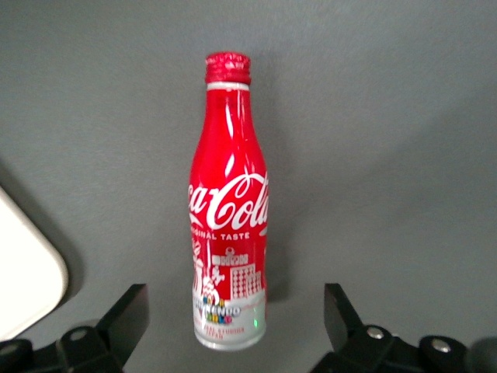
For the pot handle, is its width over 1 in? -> The camera can't see the pot handle from here.
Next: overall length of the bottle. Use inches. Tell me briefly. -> Best guess, 7.3 in.
